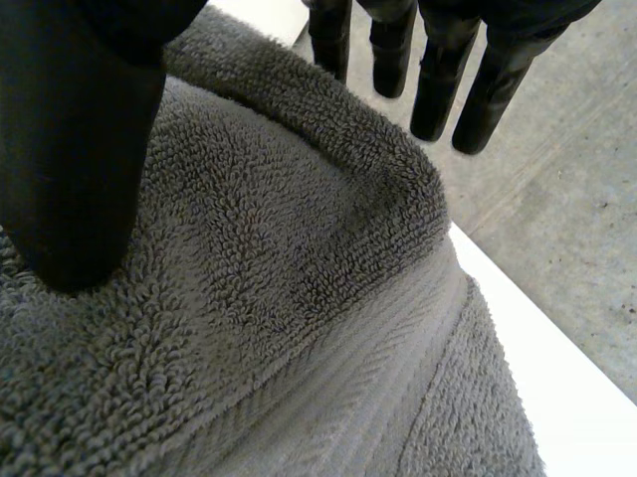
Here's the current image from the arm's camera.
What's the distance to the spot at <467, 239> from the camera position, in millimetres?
586 millimetres

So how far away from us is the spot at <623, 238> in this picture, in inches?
19.1 inches

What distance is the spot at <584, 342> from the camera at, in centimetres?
50.3 centimetres

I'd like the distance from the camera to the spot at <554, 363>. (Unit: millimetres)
431 millimetres

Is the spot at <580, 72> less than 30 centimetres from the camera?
no

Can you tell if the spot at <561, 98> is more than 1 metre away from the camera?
no

